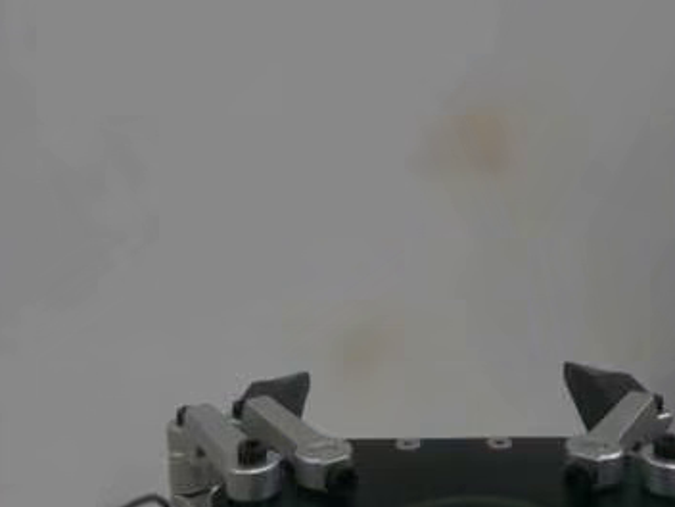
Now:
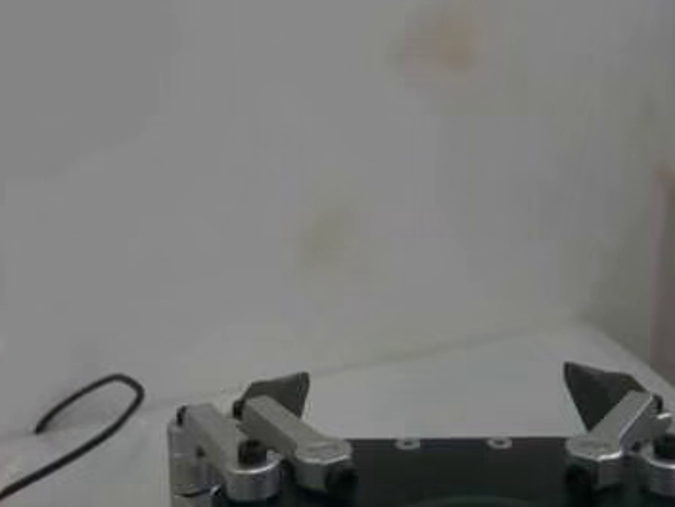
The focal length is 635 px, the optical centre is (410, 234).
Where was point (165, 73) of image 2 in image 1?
[195, 191]
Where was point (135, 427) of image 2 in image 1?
out of view
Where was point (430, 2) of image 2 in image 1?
[456, 102]
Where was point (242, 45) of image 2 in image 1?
[269, 158]
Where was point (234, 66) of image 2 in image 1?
[262, 179]
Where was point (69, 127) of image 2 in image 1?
[105, 248]
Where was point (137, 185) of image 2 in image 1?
[170, 301]
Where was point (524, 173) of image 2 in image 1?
[566, 270]
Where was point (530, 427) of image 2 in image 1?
out of view
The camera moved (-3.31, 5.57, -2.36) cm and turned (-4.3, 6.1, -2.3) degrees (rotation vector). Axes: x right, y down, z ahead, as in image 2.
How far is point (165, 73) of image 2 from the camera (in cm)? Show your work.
Match in image 1: (195, 191)
Lens distortion: small
With the camera's turn undone = (195, 191) rotated by (4.3, -6.1, 2.3) degrees = (117, 129)
Parallax in y = 129 - 73 = 56 px
Pixels from centre = 129 - 234 = -105 px
Depth = (focal length * move down - pixels from centre * move ahead) / parallax = (635 * 5.57 - (-105) * (-2.36)) / 56 = (3536.95 - 247.8) / 56 = 3289.15 / 56 = 58.7 cm
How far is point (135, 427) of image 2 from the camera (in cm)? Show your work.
Match in image 1: out of view, so can't triangulate
Depth by eye ~ 61.3 cm
